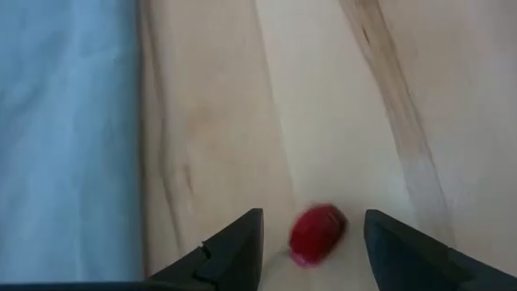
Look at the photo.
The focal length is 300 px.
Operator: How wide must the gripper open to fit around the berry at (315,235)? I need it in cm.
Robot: 1.7 cm
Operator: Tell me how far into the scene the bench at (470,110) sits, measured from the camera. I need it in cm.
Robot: 11.9 cm
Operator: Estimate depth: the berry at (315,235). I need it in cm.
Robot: 10.4 cm
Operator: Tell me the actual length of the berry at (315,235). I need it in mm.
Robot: 25 mm
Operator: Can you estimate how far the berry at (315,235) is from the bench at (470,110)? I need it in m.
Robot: 0.080 m
